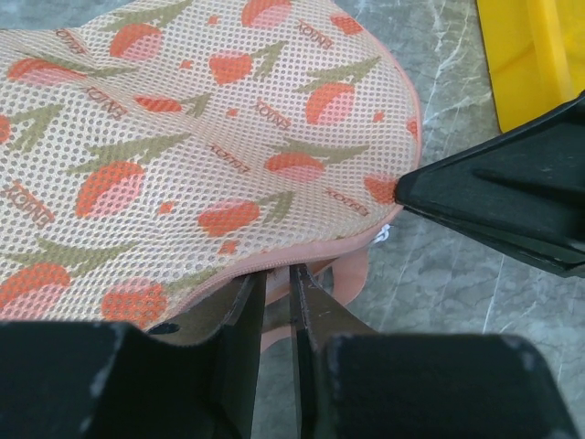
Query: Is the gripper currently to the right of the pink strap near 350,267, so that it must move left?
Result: No
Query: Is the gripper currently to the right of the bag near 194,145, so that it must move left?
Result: Yes
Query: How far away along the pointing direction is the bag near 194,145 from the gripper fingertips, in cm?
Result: 4.7 cm
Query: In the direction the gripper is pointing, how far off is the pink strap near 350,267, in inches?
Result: 1.1 in
